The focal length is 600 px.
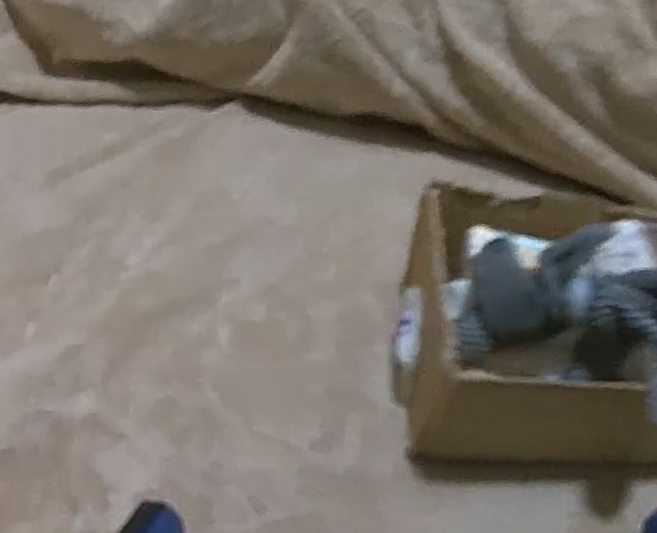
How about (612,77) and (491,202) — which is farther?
(612,77)

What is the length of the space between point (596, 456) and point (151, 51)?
433 mm

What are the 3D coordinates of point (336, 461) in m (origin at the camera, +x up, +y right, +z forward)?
(-0.082, 0.003, 0.243)

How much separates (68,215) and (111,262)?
0.204ft

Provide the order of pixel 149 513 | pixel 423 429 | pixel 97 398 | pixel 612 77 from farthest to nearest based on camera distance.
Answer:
pixel 612 77, pixel 97 398, pixel 423 429, pixel 149 513

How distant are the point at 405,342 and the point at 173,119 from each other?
11.58 inches

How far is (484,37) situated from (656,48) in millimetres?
130

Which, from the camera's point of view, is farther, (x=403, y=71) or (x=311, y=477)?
(x=403, y=71)

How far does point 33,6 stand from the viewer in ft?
1.49

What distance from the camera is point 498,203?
29.6cm

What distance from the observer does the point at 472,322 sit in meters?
0.24

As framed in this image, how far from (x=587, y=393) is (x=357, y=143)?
0.29 metres

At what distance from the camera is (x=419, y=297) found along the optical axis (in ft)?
0.88

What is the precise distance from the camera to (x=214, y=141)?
0.43 m

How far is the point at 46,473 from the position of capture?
227mm

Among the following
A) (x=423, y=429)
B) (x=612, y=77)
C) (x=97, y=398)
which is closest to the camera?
(x=423, y=429)

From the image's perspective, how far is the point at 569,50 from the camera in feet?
1.26

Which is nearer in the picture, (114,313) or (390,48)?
(114,313)

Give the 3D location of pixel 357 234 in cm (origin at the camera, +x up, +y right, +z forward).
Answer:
(2.0, 1.7, 36.2)

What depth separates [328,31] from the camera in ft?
1.33

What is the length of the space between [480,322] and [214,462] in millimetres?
127

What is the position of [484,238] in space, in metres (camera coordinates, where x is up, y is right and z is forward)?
(0.014, 0.075, 0.281)

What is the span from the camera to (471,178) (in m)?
0.42
